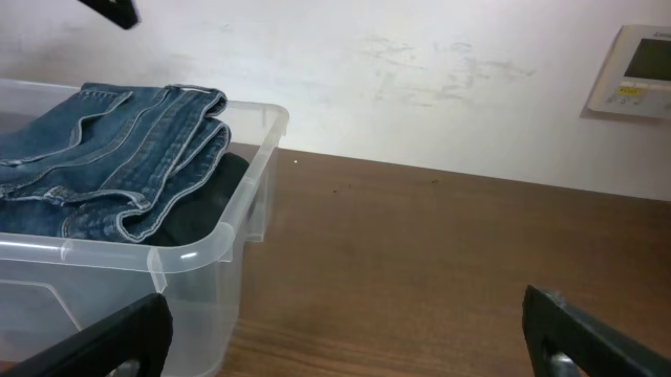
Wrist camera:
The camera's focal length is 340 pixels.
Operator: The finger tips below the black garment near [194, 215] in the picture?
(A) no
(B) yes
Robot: (B)
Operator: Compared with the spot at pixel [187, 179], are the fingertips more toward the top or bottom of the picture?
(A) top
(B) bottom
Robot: (B)
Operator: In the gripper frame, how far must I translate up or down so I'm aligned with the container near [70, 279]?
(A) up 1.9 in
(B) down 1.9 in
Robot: (B)
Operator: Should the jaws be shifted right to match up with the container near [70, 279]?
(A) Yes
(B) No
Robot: (B)
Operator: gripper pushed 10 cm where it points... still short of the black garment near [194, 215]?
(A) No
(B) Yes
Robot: (B)
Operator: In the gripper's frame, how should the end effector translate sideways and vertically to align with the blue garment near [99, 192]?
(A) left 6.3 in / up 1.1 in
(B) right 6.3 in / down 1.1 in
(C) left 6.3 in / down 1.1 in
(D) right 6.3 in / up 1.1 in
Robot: (C)
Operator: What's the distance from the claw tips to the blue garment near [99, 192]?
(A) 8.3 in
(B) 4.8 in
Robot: (A)
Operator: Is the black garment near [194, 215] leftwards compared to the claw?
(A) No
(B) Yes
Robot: (B)
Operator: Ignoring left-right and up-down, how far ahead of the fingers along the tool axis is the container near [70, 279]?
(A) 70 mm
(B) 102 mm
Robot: (A)
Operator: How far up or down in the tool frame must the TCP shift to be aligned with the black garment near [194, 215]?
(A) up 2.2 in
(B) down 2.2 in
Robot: (B)
